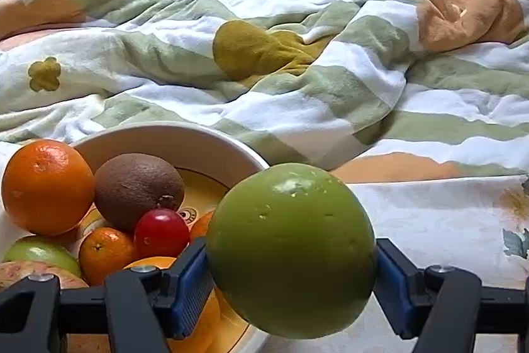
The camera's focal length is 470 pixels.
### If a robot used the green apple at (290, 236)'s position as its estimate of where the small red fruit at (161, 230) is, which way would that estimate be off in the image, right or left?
right

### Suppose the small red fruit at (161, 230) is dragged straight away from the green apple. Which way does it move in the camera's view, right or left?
left

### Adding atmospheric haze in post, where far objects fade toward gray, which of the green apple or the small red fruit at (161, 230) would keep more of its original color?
the green apple

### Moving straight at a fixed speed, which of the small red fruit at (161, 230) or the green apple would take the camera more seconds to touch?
the small red fruit

